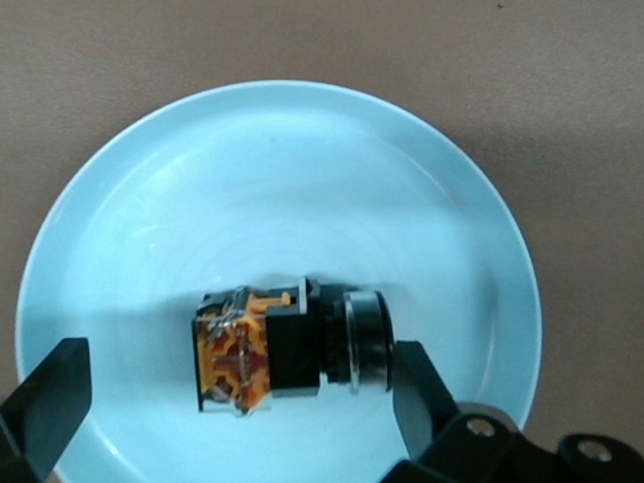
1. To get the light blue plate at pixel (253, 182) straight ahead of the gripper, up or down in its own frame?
Shift up.
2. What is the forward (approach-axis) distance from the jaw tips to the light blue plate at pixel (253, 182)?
3.1cm along the approach axis.
